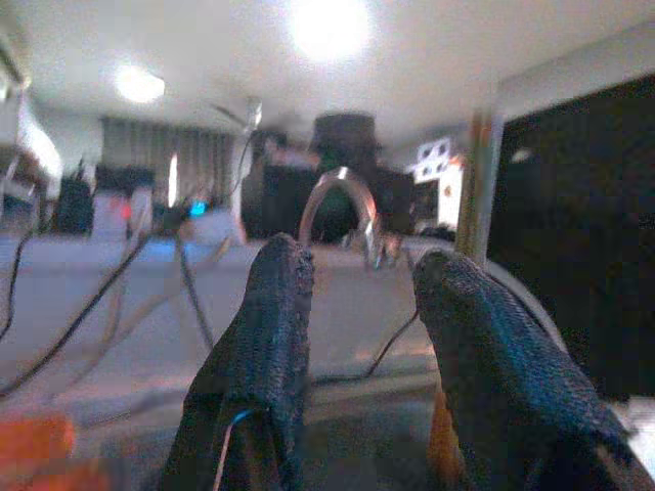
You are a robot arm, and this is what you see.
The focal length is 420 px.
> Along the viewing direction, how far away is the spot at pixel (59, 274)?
47.1 centimetres.
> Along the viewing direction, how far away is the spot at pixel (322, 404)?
58.9 centimetres.
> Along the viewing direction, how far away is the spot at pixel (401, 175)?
81.0 centimetres.
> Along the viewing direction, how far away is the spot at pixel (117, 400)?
51.8 centimetres.
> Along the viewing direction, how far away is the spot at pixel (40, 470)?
32.9 centimetres.
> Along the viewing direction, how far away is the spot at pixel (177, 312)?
53.8 centimetres.
